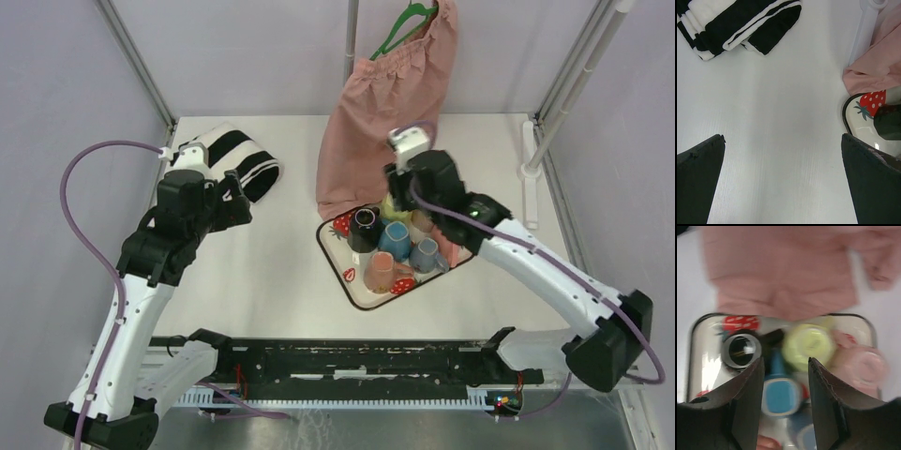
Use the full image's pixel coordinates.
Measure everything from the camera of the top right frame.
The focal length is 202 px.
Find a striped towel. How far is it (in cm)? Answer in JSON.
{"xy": [733, 23], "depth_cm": 35.6}
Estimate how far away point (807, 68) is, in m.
0.43
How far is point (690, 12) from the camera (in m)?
0.37
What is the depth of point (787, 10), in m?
0.39
